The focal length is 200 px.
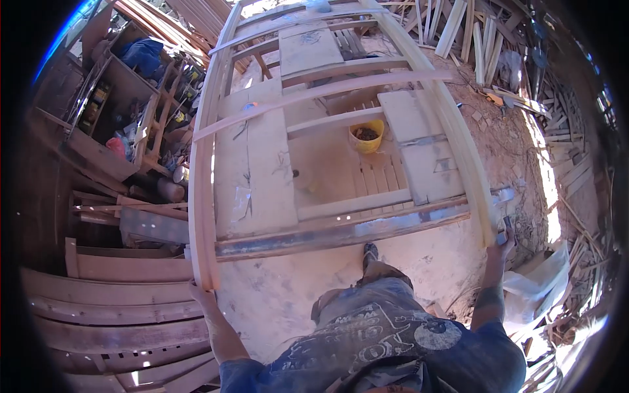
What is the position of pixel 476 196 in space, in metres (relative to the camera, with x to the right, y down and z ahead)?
(0.486, -0.018, 0.490)

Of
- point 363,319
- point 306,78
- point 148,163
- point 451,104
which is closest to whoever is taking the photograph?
point 363,319

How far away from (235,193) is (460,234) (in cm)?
150.6

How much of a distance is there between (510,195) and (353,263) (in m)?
1.057

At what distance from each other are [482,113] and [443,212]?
1690mm

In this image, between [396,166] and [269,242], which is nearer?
[269,242]

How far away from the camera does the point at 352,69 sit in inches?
32.50

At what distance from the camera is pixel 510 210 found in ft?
3.908

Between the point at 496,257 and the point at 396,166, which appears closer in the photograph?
the point at 496,257

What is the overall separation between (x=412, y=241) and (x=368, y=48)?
208.5cm

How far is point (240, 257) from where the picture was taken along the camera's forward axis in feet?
2.076

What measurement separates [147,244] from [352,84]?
1.900 meters

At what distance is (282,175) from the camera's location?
2.318 feet

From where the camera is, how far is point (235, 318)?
4.748 feet

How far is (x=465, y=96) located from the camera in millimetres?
1395

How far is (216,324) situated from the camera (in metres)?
0.418

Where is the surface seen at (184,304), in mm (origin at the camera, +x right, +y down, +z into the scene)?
(-1164, 881, 1276)

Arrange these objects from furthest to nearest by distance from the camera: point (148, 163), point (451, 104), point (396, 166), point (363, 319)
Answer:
1. point (148, 163)
2. point (396, 166)
3. point (451, 104)
4. point (363, 319)

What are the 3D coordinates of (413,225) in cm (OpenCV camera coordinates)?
(28.5, 6.9, 56.8)

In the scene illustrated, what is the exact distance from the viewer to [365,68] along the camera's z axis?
0.822 metres

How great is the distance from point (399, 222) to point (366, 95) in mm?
776

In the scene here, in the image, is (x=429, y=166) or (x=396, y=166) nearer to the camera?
(x=429, y=166)

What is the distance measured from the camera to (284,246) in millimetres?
613
